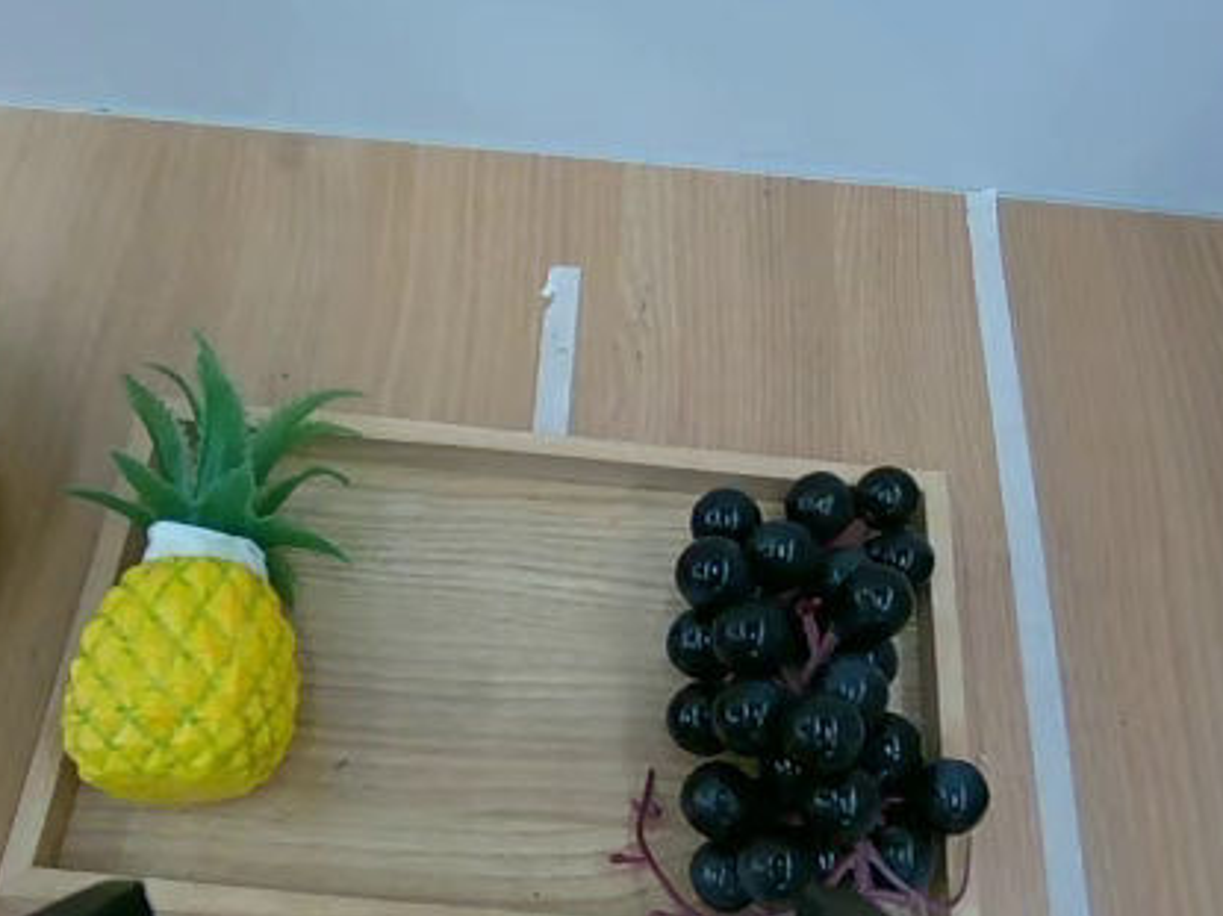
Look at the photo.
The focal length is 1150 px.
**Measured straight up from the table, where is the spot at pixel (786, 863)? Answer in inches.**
1.9

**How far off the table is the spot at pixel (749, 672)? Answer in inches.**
2.2

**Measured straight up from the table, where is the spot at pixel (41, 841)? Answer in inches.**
0.9

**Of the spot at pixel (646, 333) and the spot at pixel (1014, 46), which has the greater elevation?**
spot at pixel (1014, 46)

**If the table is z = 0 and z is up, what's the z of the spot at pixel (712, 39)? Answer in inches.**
2.2

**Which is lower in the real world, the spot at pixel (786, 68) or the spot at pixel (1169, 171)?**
spot at pixel (1169, 171)

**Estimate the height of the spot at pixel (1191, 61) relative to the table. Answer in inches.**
2.6

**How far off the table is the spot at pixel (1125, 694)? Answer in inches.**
0.0

